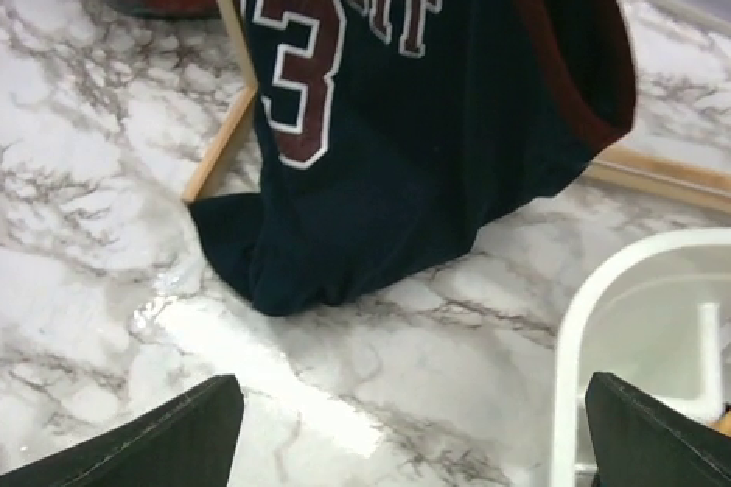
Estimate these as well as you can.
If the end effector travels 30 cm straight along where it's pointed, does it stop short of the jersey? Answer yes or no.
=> No.
